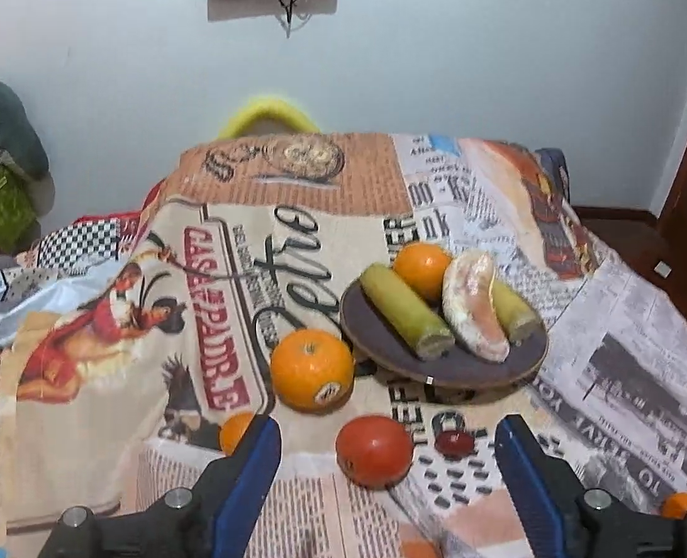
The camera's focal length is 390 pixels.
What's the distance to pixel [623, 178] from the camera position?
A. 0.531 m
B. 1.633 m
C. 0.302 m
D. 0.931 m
B

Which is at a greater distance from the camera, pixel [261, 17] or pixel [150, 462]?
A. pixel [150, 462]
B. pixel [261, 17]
B

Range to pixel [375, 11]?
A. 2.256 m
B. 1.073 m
B

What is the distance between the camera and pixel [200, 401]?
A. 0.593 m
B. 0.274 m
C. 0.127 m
B

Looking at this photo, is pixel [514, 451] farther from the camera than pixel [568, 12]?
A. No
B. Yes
A

